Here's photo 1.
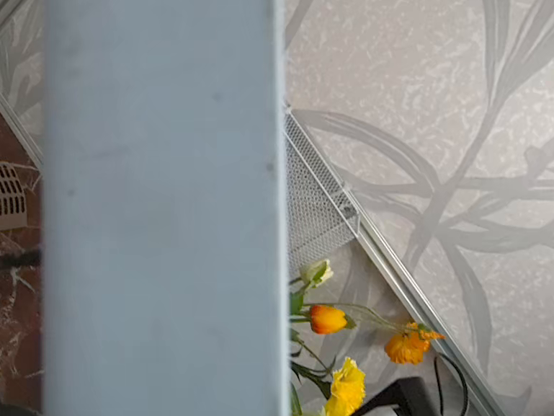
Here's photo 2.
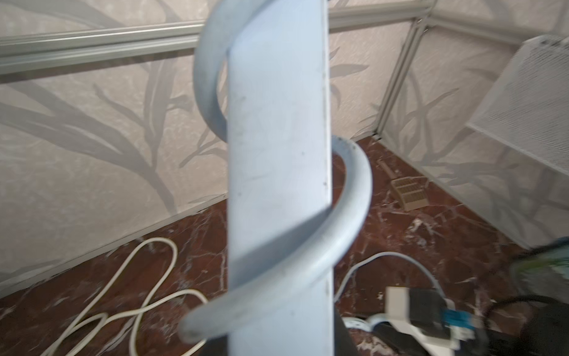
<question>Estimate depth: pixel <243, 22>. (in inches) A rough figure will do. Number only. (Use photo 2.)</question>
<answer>2</answer>
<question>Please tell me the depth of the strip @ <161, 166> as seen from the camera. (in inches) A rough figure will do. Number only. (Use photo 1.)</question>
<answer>2</answer>
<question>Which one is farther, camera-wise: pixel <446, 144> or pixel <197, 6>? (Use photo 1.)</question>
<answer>pixel <446, 144></answer>
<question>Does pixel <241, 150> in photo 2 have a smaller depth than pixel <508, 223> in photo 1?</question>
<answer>Yes</answer>
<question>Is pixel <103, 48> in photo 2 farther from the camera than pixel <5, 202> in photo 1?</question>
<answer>No</answer>
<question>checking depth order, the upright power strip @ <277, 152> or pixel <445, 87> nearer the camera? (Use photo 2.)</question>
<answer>upright power strip @ <277, 152></answer>
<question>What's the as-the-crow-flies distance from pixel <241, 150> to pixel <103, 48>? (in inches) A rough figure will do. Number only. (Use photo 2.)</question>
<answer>14</answer>
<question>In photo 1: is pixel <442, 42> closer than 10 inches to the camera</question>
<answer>No</answer>
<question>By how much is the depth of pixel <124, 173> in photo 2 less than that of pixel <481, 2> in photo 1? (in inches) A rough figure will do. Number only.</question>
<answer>10</answer>
